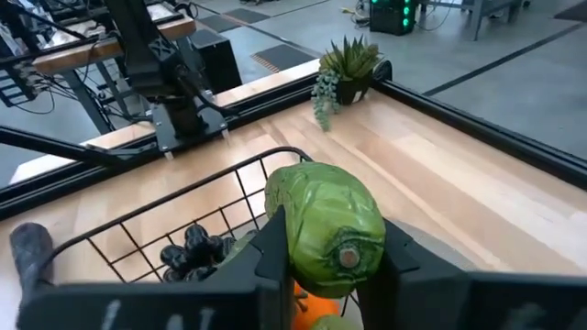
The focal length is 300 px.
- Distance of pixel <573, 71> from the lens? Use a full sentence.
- Along the camera's viewing axis, pixel <573, 71> is 87.2 in out.
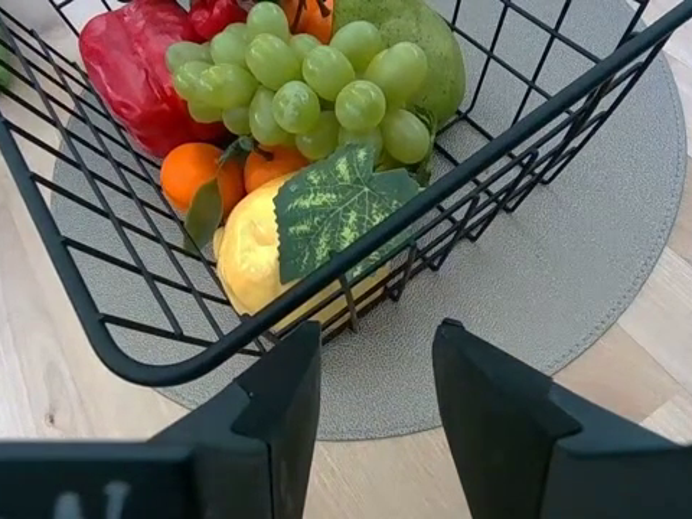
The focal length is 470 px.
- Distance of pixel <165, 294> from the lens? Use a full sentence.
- Along the camera's viewing axis, pixel <165, 294> is 9.9 in out.
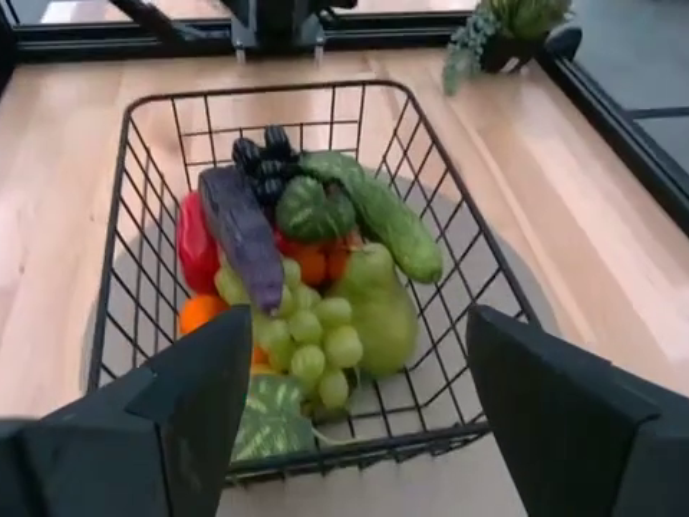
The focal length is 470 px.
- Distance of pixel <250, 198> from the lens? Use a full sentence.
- Along the camera's viewing axis, pixel <250, 198> is 11.9 in out.
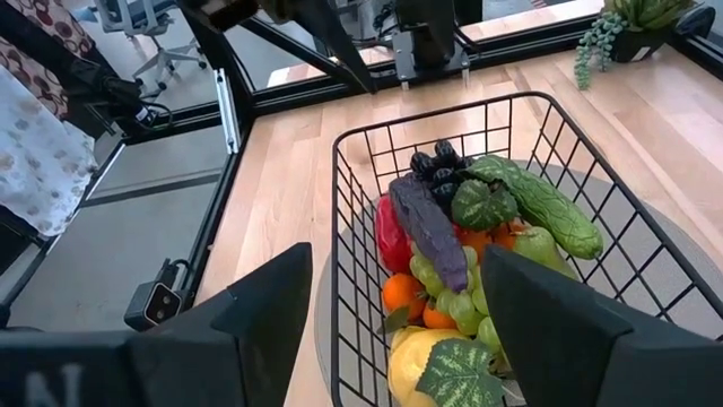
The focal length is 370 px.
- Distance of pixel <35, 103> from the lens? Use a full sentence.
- Along the camera's viewing axis, pixel <35, 103> is 83.2 in out.
